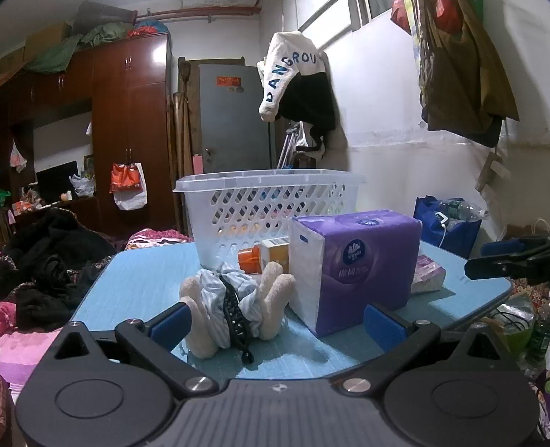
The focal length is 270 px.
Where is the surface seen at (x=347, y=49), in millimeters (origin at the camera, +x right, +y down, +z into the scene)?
(410, -1009, 1260)

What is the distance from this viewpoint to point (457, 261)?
374 millimetres

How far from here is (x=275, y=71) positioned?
1309 millimetres

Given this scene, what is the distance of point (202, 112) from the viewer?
2609 millimetres

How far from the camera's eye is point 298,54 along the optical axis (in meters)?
1.41

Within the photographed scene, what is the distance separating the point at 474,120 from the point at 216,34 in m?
3.19

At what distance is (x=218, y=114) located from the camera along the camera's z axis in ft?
8.75

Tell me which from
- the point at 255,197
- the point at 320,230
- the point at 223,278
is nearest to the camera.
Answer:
the point at 320,230

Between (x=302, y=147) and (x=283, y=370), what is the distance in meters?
1.62

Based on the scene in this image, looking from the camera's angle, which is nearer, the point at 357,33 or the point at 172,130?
the point at 357,33

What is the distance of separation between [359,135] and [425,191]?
1.749 ft

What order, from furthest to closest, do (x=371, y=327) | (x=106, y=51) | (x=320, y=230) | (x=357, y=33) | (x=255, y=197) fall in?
(x=106, y=51) → (x=357, y=33) → (x=255, y=197) → (x=320, y=230) → (x=371, y=327)

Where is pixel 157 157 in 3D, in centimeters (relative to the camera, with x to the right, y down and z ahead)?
(-110.8, -63.5, 230.3)

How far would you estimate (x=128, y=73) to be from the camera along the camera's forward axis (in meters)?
2.01

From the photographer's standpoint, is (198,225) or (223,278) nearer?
(223,278)

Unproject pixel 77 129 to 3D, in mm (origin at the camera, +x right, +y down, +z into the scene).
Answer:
(-2253, -1134, 2318)

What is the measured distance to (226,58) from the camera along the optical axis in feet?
8.88

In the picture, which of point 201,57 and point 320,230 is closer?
point 320,230

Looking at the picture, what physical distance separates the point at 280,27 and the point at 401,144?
1934 millimetres

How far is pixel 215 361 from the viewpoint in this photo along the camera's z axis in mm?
190

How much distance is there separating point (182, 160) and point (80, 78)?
1.51 m

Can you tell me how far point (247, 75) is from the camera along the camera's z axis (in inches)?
104.78

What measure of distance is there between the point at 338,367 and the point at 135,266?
0.35m
